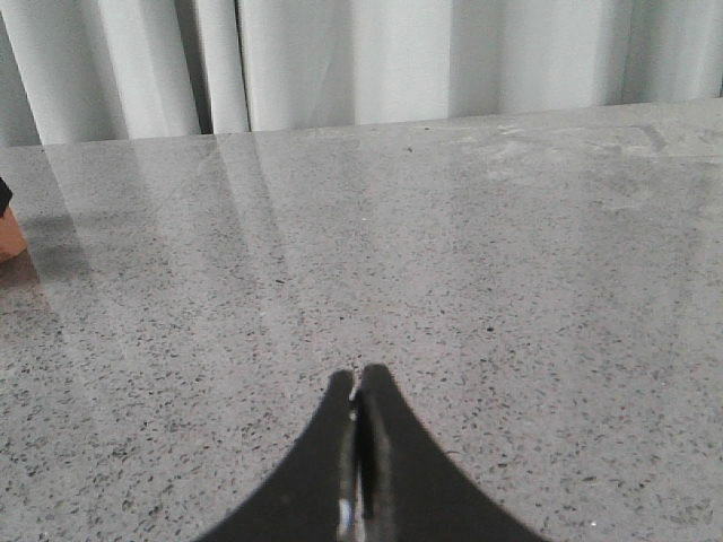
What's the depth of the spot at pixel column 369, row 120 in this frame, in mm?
654 millimeters
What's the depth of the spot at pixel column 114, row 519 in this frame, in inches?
7.5 inches
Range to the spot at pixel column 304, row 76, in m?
0.632 meters
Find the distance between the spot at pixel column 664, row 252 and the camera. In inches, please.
12.6 inches
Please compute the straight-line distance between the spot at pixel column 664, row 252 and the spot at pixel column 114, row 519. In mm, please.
304 millimeters
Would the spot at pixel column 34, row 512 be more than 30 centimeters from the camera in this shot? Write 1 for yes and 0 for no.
0
